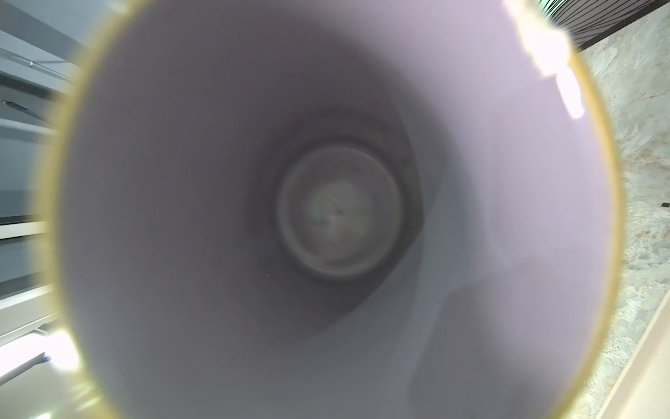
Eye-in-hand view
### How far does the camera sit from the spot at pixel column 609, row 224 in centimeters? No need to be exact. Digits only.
4

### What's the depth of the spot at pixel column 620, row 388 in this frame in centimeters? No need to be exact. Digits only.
22

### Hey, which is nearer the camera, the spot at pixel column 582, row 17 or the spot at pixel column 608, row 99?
spot at pixel column 608, row 99

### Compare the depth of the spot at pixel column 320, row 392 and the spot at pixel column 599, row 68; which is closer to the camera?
spot at pixel column 320, row 392

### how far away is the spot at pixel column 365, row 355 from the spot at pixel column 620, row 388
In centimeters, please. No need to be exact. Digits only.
32

